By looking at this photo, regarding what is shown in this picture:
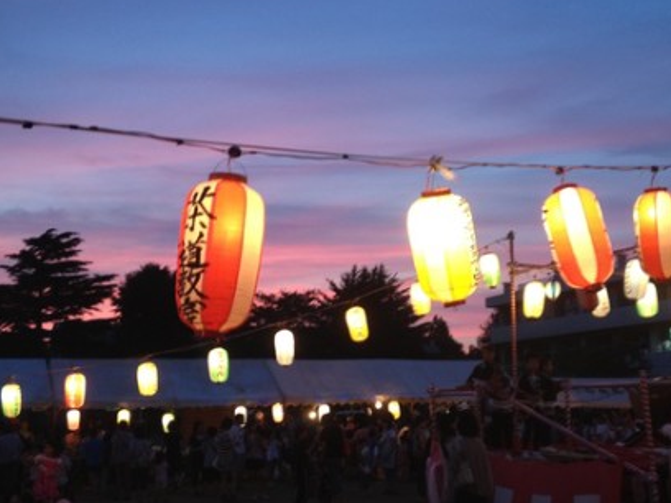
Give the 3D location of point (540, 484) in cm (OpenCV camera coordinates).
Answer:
(209, 237, 858)

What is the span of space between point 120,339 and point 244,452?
89.6 feet

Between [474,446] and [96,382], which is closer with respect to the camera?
[474,446]

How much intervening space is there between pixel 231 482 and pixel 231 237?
38.5ft

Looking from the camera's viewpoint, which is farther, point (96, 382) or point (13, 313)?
point (13, 313)

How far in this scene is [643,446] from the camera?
1045cm

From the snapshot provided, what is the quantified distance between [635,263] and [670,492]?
12200 mm

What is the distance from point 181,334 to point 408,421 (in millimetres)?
20595

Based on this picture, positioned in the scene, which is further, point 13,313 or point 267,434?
point 13,313

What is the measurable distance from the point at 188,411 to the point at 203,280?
22.5m

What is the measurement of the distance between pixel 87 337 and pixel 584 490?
3898cm

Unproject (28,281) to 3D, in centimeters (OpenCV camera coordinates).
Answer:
(-1521, 153, 4284)

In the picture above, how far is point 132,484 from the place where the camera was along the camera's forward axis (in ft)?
67.2

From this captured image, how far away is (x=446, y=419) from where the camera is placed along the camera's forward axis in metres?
10.6

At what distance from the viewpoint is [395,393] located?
2806 centimetres

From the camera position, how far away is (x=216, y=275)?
8718 millimetres

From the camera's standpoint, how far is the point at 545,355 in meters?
12.2

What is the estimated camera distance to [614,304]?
51.5 meters

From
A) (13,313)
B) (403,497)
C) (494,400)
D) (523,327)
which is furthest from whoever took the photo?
(523,327)

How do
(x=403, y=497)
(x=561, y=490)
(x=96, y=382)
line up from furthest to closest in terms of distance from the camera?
1. (x=96, y=382)
2. (x=403, y=497)
3. (x=561, y=490)

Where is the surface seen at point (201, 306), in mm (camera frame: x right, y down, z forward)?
(-1347, 557, 8633)

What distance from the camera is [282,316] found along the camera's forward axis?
158 feet

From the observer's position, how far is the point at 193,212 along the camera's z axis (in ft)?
29.5
